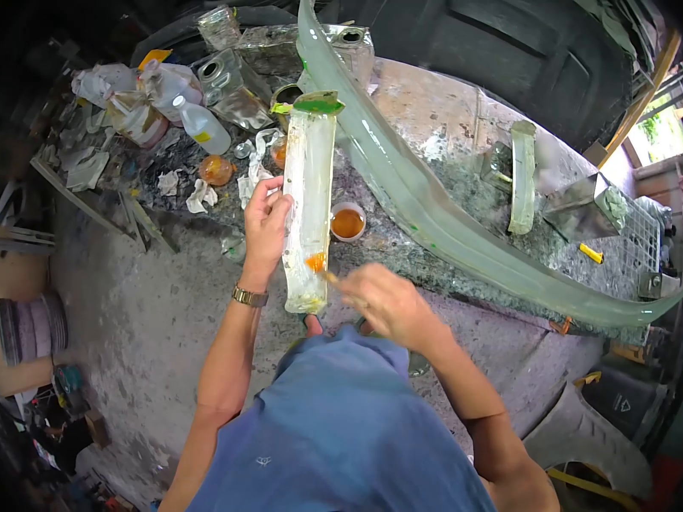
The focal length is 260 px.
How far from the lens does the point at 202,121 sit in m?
0.54

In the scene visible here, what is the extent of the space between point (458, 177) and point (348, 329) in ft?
1.67

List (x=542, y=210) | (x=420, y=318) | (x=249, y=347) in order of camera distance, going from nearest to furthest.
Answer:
(x=420, y=318) < (x=249, y=347) < (x=542, y=210)

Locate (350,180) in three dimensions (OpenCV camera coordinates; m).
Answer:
(0.023, -0.198, 0.669)

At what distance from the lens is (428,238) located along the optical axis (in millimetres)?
602

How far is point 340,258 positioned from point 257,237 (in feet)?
1.17

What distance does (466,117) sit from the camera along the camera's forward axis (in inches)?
26.33

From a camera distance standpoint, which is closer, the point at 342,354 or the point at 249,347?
the point at 249,347

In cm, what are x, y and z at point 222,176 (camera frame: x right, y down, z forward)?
(-32.8, -21.9, 64.4)

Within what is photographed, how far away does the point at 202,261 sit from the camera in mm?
1546

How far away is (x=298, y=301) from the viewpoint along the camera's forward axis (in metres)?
0.35

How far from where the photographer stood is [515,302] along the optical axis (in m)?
0.62

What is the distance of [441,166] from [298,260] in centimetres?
52.6

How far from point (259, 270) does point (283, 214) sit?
77 millimetres

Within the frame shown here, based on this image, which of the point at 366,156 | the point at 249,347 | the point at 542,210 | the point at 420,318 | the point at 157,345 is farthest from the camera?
the point at 157,345

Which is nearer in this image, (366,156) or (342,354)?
(342,354)

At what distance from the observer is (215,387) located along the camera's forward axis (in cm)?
29.8

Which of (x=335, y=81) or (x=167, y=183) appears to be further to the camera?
(x=167, y=183)

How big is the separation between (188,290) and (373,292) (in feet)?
5.33

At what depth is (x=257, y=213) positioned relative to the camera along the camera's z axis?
32.2cm

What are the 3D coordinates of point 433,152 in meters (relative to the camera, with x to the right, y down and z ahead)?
(0.258, -0.295, 0.669)

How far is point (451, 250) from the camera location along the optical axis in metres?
0.60

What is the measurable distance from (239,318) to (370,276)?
0.589 feet
